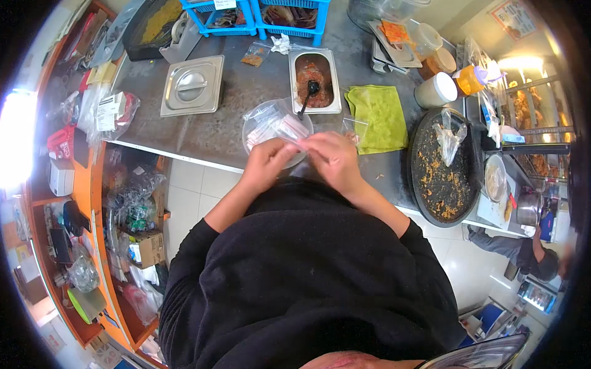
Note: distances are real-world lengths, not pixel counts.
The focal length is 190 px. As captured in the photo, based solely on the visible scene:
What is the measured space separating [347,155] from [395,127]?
0.973 ft

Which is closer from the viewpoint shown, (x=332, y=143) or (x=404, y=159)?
(x=332, y=143)

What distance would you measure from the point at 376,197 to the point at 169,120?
619 mm

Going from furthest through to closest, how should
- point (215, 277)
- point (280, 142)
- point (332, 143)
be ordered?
point (280, 142), point (332, 143), point (215, 277)

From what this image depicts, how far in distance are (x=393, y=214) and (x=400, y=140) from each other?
259 mm

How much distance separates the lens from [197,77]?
395 millimetres

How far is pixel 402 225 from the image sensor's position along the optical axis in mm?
329

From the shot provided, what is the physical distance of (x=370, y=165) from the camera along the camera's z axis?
514 millimetres

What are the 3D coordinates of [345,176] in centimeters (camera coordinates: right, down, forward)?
(8.3, -1.3, 30.9)

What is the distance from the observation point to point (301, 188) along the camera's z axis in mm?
371

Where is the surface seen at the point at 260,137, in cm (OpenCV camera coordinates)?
(-9.1, -12.1, 47.7)

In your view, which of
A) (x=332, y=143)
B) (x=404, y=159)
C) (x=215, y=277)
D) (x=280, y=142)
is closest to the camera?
(x=215, y=277)

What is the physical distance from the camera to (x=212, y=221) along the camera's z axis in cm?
33.0

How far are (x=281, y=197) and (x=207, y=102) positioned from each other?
303mm

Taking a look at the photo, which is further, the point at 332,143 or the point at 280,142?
the point at 280,142

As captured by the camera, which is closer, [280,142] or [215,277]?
[215,277]

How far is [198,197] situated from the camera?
1.361m

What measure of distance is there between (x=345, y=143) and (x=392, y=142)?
26.6 cm

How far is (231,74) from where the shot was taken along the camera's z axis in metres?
0.477

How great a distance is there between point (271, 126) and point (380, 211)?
33.6 cm

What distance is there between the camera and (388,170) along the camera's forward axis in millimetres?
512

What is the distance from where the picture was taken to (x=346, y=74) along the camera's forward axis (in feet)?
1.606

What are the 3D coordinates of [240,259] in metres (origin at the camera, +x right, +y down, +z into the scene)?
(-0.062, 0.085, 0.198)
